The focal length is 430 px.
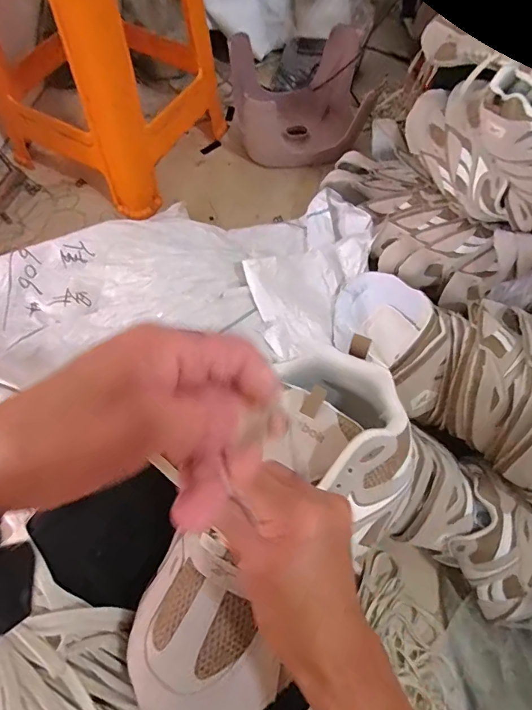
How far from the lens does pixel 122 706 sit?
271 mm

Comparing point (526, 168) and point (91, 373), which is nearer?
point (91, 373)

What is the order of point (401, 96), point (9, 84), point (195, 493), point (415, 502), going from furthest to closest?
point (401, 96), point (9, 84), point (415, 502), point (195, 493)

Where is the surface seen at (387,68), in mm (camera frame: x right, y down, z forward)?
(326, -765, 1151)

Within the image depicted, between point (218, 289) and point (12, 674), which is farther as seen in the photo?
point (218, 289)

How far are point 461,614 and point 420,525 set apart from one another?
171mm

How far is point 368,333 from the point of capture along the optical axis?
75.2 cm

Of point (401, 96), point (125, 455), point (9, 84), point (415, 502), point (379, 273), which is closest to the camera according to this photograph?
point (125, 455)

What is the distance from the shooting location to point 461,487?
0.570 m

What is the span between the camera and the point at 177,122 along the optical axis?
33.39 inches

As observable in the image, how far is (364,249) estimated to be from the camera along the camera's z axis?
829mm

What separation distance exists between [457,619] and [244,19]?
1.370m

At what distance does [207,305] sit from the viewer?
0.748 metres

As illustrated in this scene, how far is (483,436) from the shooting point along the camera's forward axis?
571mm

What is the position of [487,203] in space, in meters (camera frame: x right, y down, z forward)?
(0.364, -0.249, 0.707)

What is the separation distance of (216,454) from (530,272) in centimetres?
74.0

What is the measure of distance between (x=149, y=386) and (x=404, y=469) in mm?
231

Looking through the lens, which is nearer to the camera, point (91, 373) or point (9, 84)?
point (91, 373)

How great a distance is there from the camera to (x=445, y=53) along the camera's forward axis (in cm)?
64.8

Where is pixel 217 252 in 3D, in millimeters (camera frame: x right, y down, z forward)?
(-91, -193, 810)

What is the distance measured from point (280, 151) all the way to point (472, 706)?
1101 millimetres

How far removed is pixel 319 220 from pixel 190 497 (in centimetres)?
78.1

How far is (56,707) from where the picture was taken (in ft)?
0.863
